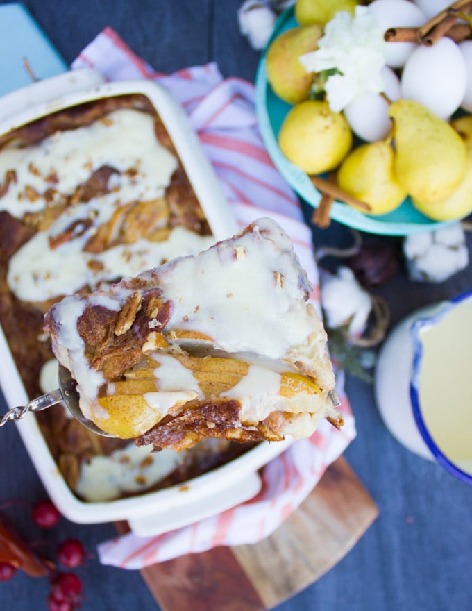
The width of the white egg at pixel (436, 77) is 4.4 centimeters.
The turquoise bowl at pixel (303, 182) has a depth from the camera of 66.5 centimeters.
